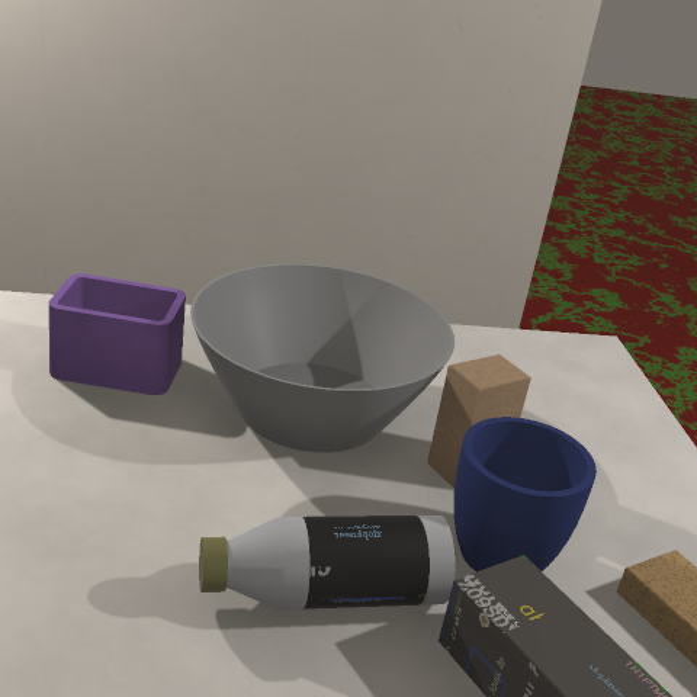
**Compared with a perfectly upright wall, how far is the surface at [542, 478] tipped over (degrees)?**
7

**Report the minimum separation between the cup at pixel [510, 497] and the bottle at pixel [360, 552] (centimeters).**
1.7

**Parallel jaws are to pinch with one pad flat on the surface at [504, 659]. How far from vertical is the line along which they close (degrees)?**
90

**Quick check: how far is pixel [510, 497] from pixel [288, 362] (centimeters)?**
27.8

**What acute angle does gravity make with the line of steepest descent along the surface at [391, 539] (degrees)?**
70

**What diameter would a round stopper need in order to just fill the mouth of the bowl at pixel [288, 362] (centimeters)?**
18.7

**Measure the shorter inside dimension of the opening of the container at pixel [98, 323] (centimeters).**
5.0

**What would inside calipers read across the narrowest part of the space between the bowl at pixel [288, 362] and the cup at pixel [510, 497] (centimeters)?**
5.7

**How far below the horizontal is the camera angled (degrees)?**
29

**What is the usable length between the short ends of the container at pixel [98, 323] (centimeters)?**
7.9

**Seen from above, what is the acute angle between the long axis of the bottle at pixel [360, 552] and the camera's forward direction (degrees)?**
75

